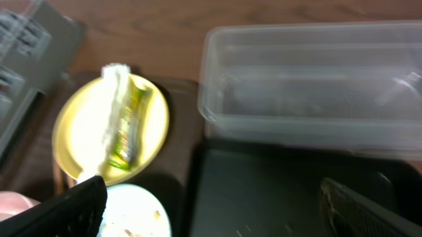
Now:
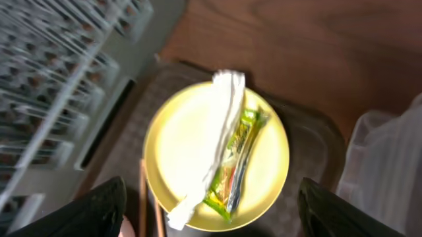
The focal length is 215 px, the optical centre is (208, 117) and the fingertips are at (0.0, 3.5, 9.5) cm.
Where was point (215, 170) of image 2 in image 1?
[114, 136]
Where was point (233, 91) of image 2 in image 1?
[119, 76]
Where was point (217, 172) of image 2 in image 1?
[117, 138]
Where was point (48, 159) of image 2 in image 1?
out of view
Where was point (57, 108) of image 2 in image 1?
out of view
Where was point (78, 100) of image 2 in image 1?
out of view
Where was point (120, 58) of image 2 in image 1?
[25, 73]
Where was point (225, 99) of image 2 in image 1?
[113, 83]
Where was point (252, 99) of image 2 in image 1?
[137, 80]
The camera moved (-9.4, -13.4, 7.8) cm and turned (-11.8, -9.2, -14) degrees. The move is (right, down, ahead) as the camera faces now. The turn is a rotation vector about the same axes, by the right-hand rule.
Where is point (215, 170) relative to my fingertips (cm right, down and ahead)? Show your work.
Match in image 1: (114, 136)
Lens distortion: small
With the camera's turn undone = (114, 136) rotated by (11.8, 9.2, 14) degrees = (155, 74)
Shift in y = 74 - 170 = -96 px
Pixels from centre = 74 - 117 = -43 px
Depth = (focal length · move down - pixels from centre · move ahead) / shift = (215 · (-13.4) - (-43) · 7.8) / (-96) = (-2881 - (-335.4)) / (-96) = -2545.6 / (-96) = 26.5 cm
Right of the camera = (x - centre x) · depth / focal length = (215 - 208) · 26.5 / 215 = 0.9 cm
Down from the camera = (y - centre y) · depth / focal length = (170 - 117) · 26.5 / 215 = 6.5 cm
From the fingertips = (right, down, depth) - fingertips = (0.9, 6.5, 26.5) - (0.0, 3.5, 9.5) = (0.9, 3.0, 17.0) cm
Between the fingers? no
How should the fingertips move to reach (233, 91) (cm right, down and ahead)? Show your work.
Match in image 1: (119, 76)
Lens distortion: small
With the camera's turn undone = (119, 76) rotated by (11.8, 9.2, 14) degrees = (170, 14)
Shift in y = 14 - 91 = -77 px
Pixels from centre = 14 - 117 = -103 px
Depth = (focal length · move down - pixels from centre · move ahead) / shift = (215 · (-13.4) - (-103) · 7.8) / (-77) = (-2881 - (-803.4)) / (-77) = -2077.6 / (-77) = 27.0 cm
Right of the camera ≈ 3.0 cm
Down from the camera ≈ -3.2 cm
From the fingertips = (right, down, depth) - fingertips = (3.0, -3.2, 27.0) - (0.0, 3.5, 9.5) = (3.0, -6.7, 17.5) cm
Between the fingers? no
